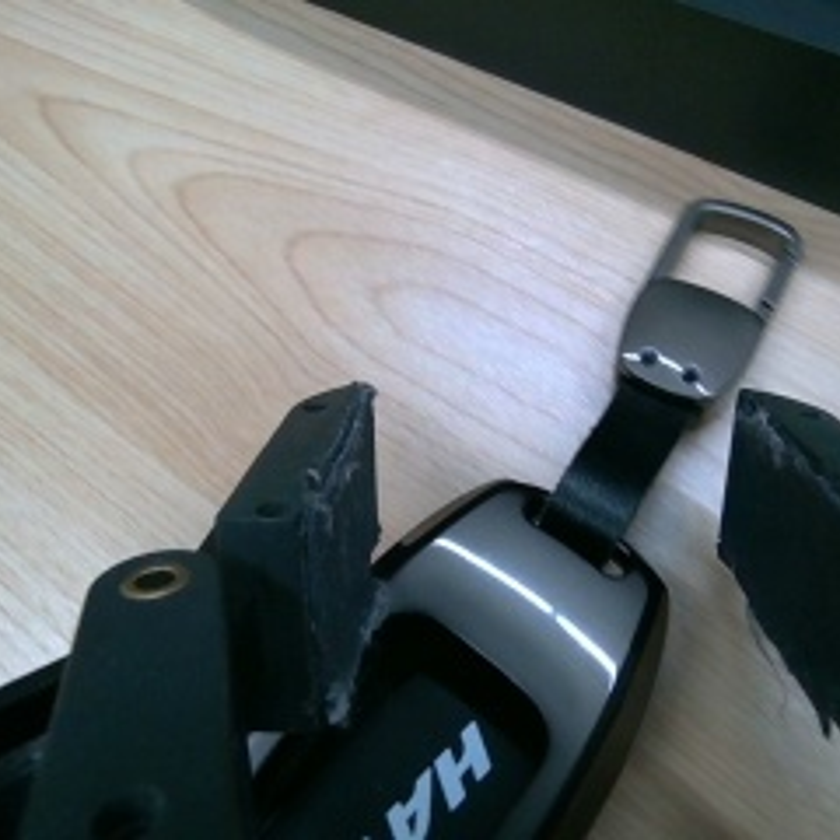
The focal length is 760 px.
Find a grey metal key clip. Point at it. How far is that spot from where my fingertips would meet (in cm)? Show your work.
Where the fingertips would meet: pixel (548, 464), depth ≈ 11.2 cm
Grey metal key clip: pixel (687, 344), depth ≈ 10.4 cm
Forward = object depth − fingertip depth = 10.4 − 11.2 = -0.8 cm
Right of the fingertips ≈ 1.8 cm
Down from the fingertips ≈ -1.7 cm
Distance = √(forward² + right² + down²) = √((-0.8)² + 1.8² + (-1.7)²) = 2.6 cm
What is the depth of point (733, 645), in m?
0.105
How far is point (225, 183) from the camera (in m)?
0.151
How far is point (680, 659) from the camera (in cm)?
10.5
